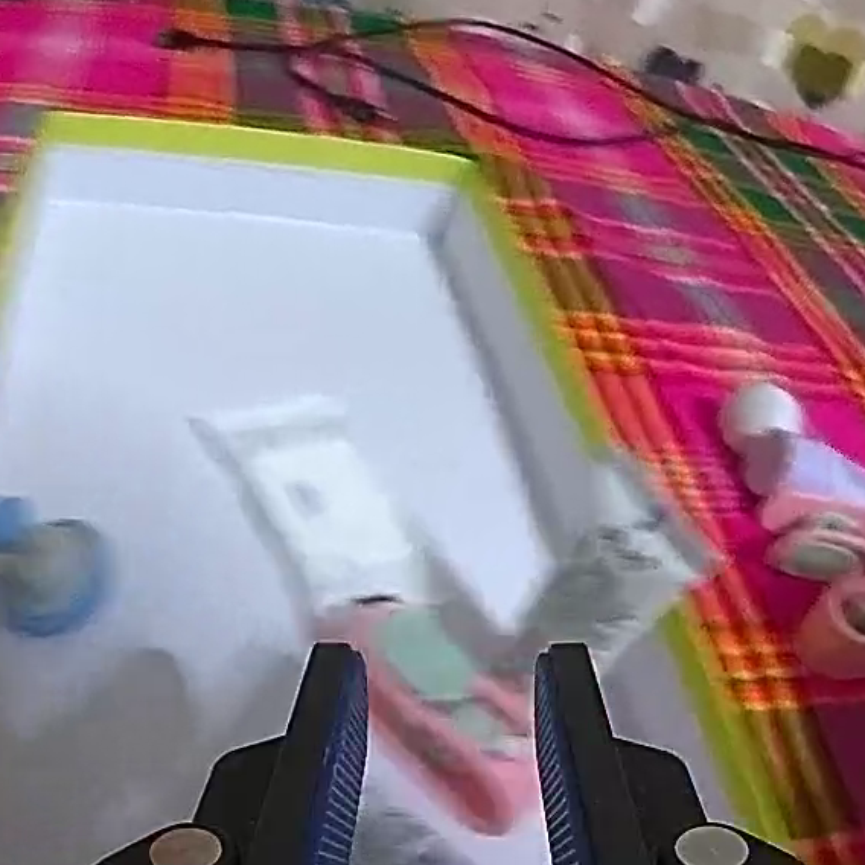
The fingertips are 2.5 in off the tabletop.
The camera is 6.7 in above the tabletop.
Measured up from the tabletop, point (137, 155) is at 0.9 in.
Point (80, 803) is 0.0 in above the tabletop.
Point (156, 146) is 1.1 in above the tabletop.
